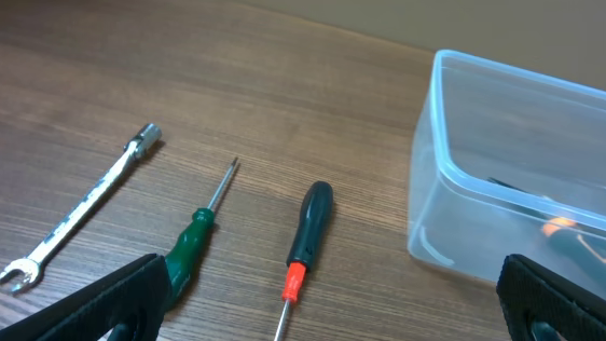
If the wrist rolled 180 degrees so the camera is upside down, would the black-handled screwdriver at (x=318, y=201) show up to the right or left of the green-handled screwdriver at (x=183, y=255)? left
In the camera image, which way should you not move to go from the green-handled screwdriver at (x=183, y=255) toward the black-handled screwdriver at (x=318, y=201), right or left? left
